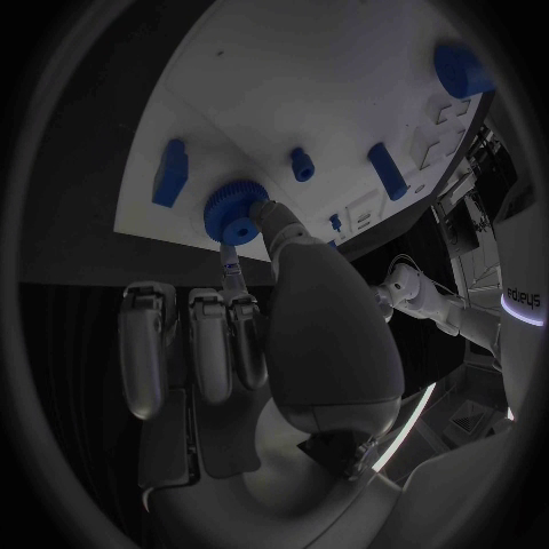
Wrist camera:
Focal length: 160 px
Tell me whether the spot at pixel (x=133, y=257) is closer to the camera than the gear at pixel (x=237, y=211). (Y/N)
N
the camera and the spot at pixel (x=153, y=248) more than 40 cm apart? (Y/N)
N
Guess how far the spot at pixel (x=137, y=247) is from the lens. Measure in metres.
0.132
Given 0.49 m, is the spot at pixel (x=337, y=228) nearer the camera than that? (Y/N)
Y
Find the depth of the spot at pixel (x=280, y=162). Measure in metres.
0.095
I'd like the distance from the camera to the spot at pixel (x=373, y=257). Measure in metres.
1.041
